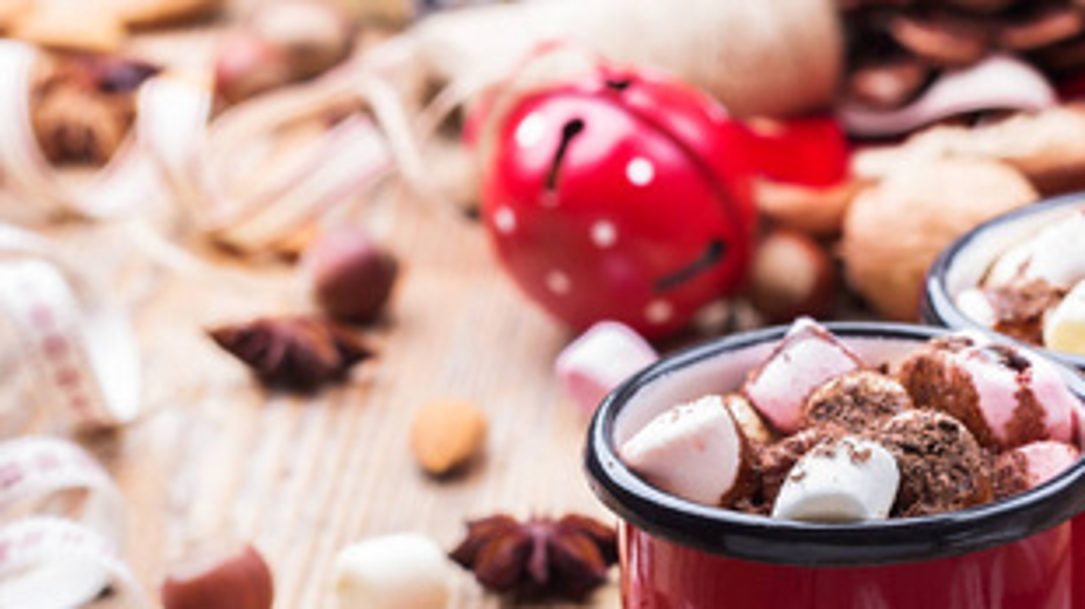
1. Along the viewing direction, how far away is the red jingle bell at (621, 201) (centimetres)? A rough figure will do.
about 67 centimetres
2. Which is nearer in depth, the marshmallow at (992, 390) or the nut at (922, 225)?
the marshmallow
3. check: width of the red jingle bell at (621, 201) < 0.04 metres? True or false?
false
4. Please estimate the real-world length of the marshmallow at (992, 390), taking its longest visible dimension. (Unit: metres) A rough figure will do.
about 0.03 metres
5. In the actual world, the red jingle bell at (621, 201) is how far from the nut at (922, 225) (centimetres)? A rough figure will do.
about 6 centimetres
